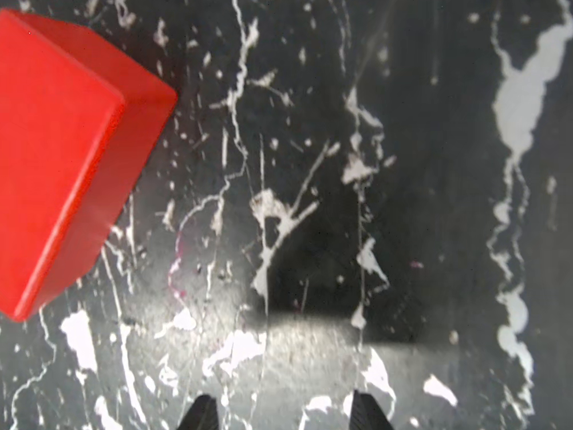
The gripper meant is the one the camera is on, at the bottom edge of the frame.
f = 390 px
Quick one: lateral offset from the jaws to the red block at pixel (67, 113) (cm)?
left by 4.8cm
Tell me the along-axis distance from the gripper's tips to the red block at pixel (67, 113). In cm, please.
1.2cm
